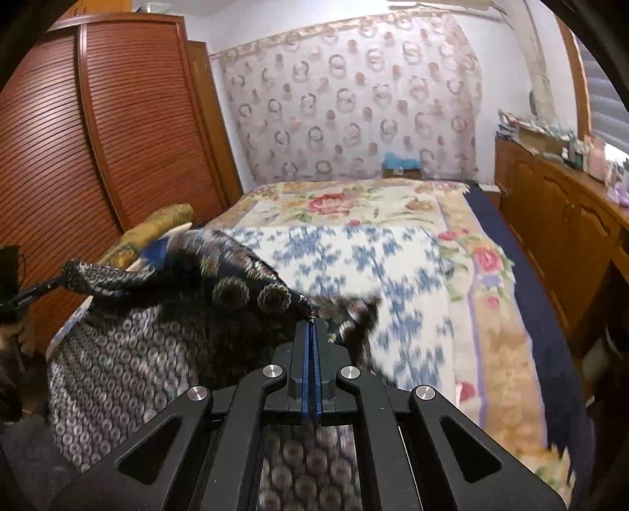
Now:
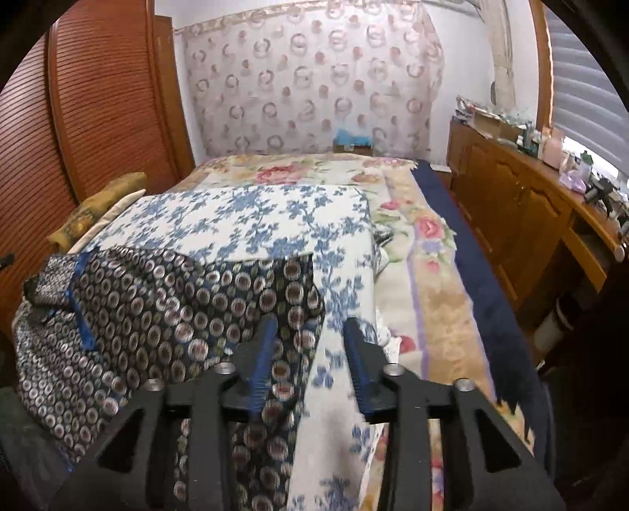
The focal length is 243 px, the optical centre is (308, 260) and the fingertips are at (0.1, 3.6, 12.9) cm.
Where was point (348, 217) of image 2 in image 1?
[421, 269]
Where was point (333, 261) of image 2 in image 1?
[411, 328]
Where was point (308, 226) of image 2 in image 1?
[379, 281]
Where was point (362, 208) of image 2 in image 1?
[435, 257]
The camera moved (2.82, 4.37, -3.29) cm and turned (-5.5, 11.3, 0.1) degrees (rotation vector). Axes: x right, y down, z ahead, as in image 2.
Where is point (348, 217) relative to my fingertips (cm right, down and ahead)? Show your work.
Same point in image 1: (421, 269)
Lens distortion: small
With the camera's turn undone = (421, 269) rotated by (5.5, -11.3, -0.1) degrees = (367, 246)
Parallax in y = 246 − 217 = 29 px
Pixels from centre = 246 − 260 = -14 px
Depth = (focal length × move down − pixels from centre × move ahead) ÷ parallax = (243 × 4.37 − (-14) × (-3.29)) ÷ 29 = (1061.91 − 46.06) ÷ 29 = 1015.85 ÷ 29 = 35.0 cm
Right of the camera ≈ 5.8 cm
Down from the camera ≈ -6.3 cm
Offset = (right, down, depth) − fingertips = (5.8, -6.3, 35.0) − (0.1, 3.6, 12.9) = (5.7, -9.9, 22.1) cm
Would the fingertips close on that exact spot? no
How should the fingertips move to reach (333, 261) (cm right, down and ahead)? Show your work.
Same point in image 1: (411, 328)
Lens distortion: too large to triangulate
Depth ≈ 27.1 cm
Right of the camera = (x − centre x) × depth ÷ focal length = (333 − 308) × 27.1 ÷ 243 = 2.8 cm
Down from the camera = (y − centre y) × depth ÷ focal length = (261 − 260) × 27.1 ÷ 243 = 0.1 cm
Offset = (right, down, depth) − fingertips = (2.8, 0.1, 27.1) − (0.1, 3.6, 12.9) = (2.7, -3.5, 14.2) cm
Would the fingertips close on that exact spot? no
